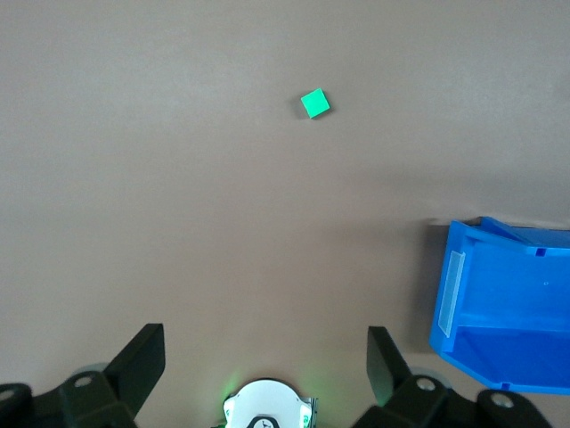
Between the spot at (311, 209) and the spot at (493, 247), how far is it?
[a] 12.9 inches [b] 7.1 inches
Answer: a
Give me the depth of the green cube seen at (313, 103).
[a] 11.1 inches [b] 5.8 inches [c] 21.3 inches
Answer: c
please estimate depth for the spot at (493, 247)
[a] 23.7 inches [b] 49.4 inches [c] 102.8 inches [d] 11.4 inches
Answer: a
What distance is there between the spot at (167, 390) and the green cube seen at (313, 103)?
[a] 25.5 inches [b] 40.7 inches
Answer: a
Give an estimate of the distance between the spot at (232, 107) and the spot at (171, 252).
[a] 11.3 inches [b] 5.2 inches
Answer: a
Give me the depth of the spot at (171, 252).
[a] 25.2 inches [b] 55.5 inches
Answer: a
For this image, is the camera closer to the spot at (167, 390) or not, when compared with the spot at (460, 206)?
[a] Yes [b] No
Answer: b
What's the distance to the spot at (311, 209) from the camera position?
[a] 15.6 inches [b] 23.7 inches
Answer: b
